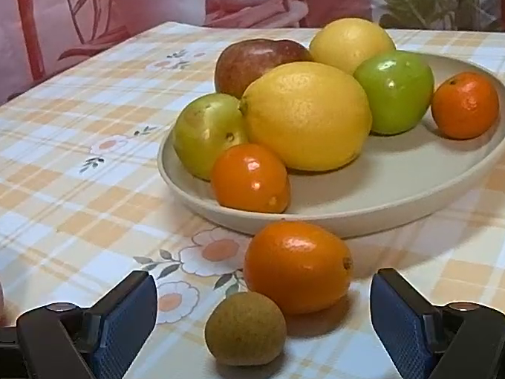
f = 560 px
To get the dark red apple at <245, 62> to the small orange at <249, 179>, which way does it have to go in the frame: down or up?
down
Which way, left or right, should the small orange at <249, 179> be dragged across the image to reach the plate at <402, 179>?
right
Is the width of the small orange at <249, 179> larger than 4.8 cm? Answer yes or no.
no
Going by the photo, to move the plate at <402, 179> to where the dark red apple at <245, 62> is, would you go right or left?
left
